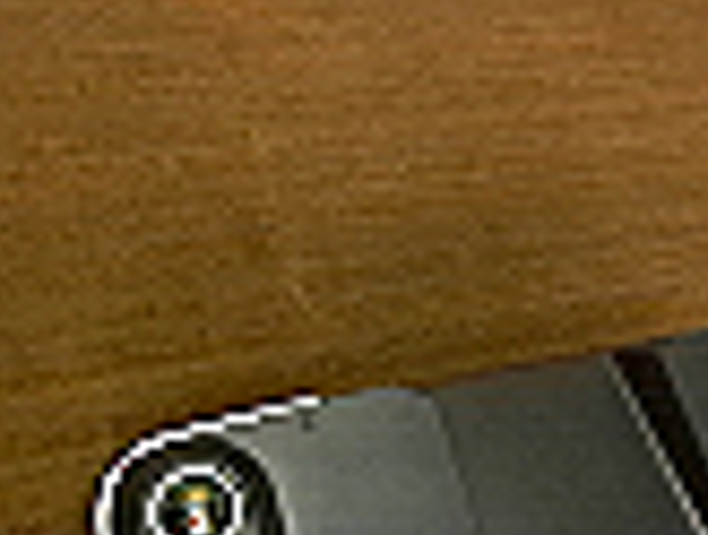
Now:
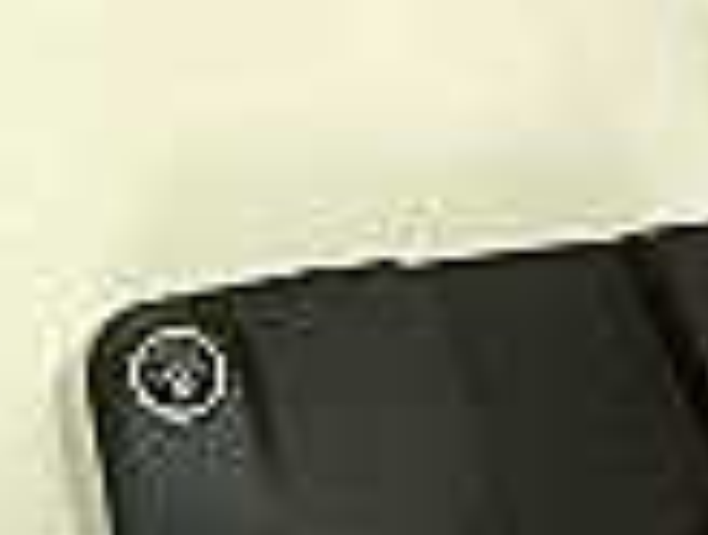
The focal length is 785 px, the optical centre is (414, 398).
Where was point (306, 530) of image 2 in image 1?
out of view
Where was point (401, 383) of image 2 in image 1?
[414, 511]
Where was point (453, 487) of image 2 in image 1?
out of view
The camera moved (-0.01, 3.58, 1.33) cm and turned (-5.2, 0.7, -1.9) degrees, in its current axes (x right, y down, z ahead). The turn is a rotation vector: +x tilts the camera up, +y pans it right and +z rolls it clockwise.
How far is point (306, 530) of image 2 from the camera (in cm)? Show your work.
In image 1: out of view, so can't triangulate
Depth by eye ~ 45.7 cm
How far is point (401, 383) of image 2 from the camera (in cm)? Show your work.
In image 1: (414, 511)
Lens distortion: small
With the camera's turn undone = (414, 511) rotated by (5.2, -0.7, 1.9) degrees = (402, 439)
Disparity in y = 439 - 383 = 56 px
Pixels from centre = 439 - 398 = 41 px
Depth = (focal length * move down - pixels from centre * move ahead) / disparity = (785 * 3.58 - 41 * 1.33) / 56 = (2810.3 - 54.53) / 56 = 2755.77 / 56 = 49.2 cm
